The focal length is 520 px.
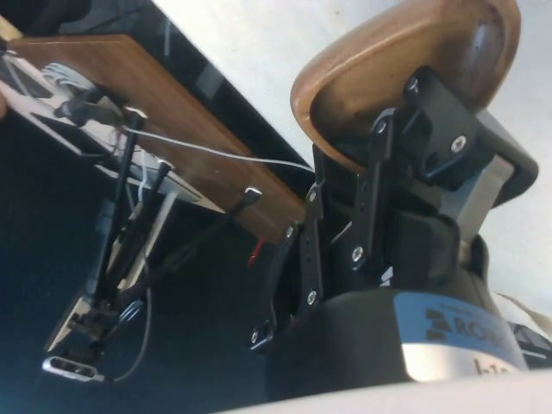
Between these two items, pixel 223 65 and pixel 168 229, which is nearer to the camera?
pixel 223 65

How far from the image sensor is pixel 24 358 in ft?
6.164

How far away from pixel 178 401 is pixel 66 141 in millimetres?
807

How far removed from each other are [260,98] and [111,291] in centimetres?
57.3

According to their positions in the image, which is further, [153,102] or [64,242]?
[64,242]

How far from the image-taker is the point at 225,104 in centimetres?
76.7

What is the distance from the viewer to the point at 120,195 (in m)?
0.896

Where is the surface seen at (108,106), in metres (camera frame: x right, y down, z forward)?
(-0.269, -0.173, 0.835)

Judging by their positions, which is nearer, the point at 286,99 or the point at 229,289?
the point at 286,99

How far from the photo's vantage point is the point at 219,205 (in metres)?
1.278

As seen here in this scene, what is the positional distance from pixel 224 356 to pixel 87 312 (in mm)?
543

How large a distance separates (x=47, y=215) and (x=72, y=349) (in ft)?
4.128

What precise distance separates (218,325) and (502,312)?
2.738 feet

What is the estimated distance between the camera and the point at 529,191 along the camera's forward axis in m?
0.434

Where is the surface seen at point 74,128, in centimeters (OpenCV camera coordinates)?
(-52.4, -22.7, 136.2)

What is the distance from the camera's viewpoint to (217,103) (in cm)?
75.3

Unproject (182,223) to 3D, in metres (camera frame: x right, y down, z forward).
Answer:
(-0.277, 0.022, 1.517)

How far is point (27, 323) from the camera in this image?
1942mm

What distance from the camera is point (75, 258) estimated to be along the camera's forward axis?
1939 mm

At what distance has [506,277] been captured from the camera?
65.4 centimetres

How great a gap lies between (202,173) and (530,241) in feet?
2.248

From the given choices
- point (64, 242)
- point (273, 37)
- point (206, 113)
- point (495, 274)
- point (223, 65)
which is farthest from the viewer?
point (64, 242)

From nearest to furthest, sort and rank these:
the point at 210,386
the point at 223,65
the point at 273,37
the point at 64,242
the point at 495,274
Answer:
the point at 273,37 < the point at 223,65 < the point at 495,274 < the point at 210,386 < the point at 64,242
